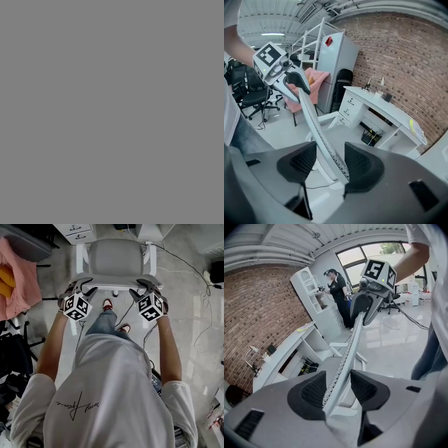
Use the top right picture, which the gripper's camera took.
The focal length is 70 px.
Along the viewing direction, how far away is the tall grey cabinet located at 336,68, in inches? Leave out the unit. 38.3
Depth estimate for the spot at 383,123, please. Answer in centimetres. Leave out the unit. 108.2
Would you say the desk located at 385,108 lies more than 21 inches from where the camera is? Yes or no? yes
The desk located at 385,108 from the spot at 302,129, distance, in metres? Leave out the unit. 1.238
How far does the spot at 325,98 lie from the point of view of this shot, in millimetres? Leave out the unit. 1300
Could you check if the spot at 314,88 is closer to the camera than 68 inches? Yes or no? yes
